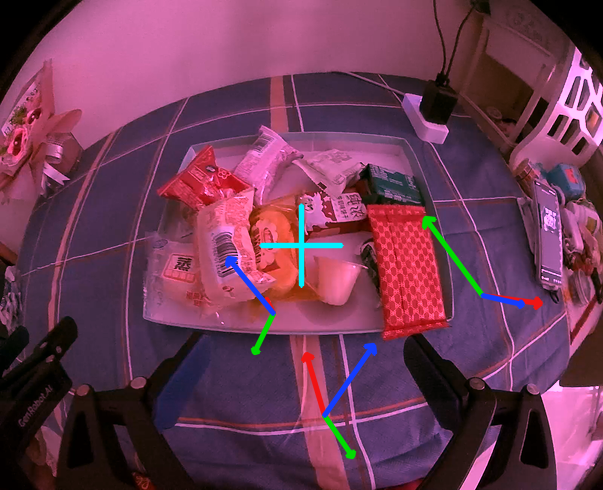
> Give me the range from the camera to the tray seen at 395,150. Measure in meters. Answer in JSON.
{"estimate_m": 0.265}
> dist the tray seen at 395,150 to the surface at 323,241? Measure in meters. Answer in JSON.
{"estimate_m": 0.168}
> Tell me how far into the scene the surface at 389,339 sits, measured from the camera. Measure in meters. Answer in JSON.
{"estimate_m": 0.162}
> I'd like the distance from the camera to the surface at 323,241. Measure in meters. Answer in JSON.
{"estimate_m": 0.227}
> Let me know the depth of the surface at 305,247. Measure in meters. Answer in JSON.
{"estimate_m": 0.225}
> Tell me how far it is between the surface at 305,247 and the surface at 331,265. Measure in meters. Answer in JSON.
{"estimate_m": 0.050}
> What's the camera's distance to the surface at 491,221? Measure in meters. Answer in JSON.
{"estimate_m": 0.237}
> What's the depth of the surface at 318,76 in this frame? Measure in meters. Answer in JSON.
{"estimate_m": 0.371}
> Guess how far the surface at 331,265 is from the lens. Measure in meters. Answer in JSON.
{"estimate_m": 0.182}
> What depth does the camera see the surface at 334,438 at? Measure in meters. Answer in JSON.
{"estimate_m": 0.161}
